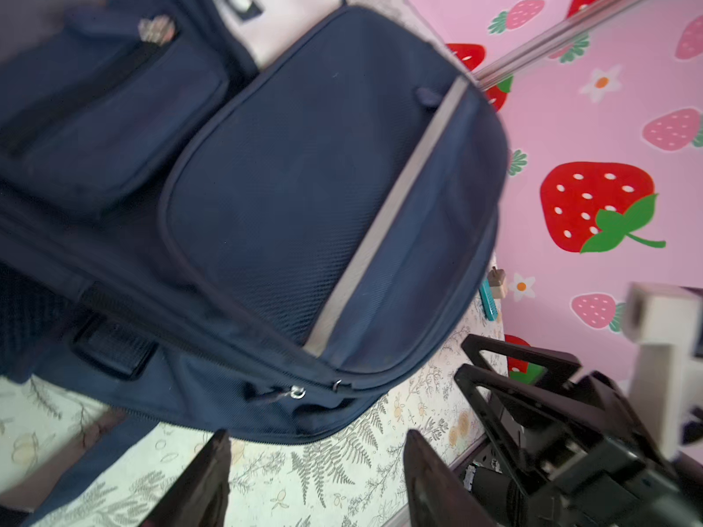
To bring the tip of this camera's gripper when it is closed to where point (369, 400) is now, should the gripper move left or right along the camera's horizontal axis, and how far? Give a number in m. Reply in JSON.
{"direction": "right", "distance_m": 0.025}

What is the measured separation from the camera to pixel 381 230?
0.177 meters

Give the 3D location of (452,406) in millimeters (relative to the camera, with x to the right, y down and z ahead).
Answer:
(159, 217, 486)

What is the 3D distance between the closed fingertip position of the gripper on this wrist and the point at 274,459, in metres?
0.197

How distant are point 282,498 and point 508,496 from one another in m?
0.351

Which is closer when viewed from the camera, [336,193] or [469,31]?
[336,193]

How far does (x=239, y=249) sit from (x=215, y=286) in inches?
0.81

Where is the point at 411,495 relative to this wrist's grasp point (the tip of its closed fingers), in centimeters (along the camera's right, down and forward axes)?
(2.9, 0.8, -0.6)

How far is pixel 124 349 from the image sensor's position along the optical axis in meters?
0.133

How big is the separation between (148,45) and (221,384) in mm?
184

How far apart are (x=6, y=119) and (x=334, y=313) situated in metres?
0.159

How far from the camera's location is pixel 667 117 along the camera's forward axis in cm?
60.2

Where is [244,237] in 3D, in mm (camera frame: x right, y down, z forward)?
(-54, -12, 141)

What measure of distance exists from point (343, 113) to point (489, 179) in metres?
0.107

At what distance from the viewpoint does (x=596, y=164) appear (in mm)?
662

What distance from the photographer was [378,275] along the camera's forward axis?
0.170 metres

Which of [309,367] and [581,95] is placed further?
[581,95]

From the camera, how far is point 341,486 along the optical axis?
0.298m

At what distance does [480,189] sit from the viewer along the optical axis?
0.210m

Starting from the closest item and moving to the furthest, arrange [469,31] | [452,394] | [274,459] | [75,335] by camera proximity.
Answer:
1. [75,335]
2. [274,459]
3. [452,394]
4. [469,31]

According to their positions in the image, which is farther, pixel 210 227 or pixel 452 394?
pixel 452 394

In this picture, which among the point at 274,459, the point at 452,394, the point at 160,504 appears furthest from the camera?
the point at 452,394

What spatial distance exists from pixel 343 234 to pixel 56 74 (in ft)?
0.488

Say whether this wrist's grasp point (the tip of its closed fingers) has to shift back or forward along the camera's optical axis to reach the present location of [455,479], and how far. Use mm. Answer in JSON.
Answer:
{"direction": "back", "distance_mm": 18}

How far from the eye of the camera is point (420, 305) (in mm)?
180

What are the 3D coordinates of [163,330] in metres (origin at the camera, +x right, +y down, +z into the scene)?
(-0.094, 0.031, 0.135)

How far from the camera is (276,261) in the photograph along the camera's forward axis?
0.479 feet
